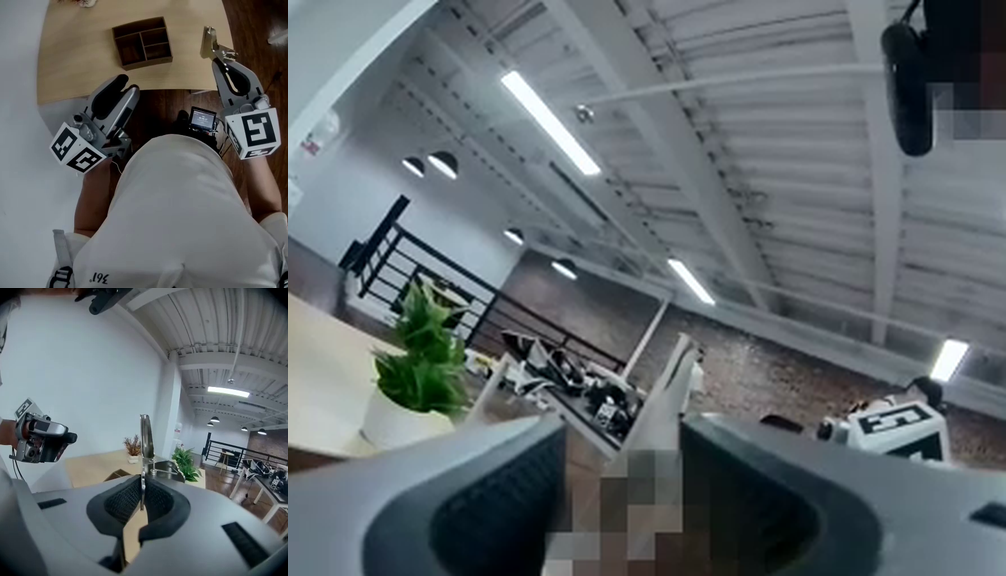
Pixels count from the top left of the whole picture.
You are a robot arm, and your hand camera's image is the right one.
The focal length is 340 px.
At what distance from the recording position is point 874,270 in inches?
125.52

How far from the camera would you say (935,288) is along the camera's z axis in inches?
114.48

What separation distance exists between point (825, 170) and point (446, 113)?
15.338 ft

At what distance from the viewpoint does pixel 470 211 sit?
4213mm

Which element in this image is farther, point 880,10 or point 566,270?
point 566,270

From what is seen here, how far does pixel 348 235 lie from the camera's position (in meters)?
3.635

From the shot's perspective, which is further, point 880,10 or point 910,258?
point 910,258

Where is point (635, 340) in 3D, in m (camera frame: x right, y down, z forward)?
(-0.145, 0.686, 4.479)

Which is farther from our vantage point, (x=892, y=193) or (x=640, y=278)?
(x=640, y=278)

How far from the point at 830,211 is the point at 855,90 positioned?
1292 mm

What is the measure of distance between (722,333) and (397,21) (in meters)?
4.587

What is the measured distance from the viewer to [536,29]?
7.607ft

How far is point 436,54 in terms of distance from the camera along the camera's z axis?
3.097 m

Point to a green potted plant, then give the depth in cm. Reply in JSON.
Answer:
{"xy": [422, 364], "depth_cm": 48.7}

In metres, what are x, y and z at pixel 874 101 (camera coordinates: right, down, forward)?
(1.146, -0.892, 1.417)

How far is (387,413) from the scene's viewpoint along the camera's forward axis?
467 mm

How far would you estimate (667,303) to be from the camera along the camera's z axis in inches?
188.24

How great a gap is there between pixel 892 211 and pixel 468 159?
5.002 meters
